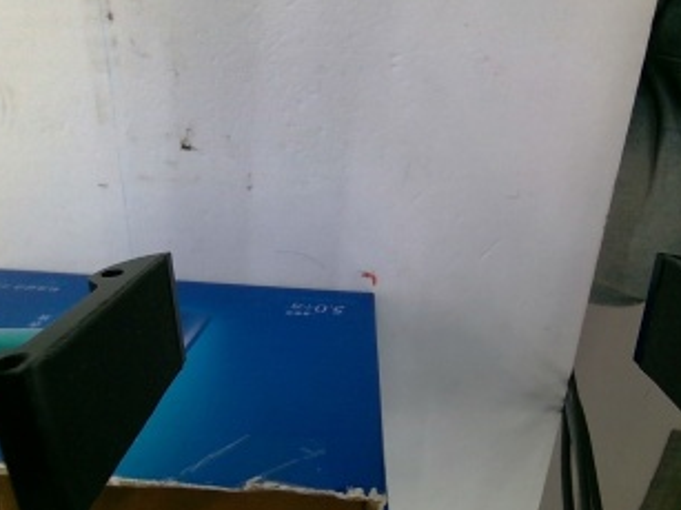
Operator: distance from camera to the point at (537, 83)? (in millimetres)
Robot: Around 265 mm.
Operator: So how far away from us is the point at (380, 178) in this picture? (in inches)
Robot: Maybe 11.2 in.
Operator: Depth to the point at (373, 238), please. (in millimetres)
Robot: The depth is 298 mm.
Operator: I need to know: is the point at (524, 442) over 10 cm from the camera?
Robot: Yes.
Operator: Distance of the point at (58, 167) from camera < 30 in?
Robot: Yes.
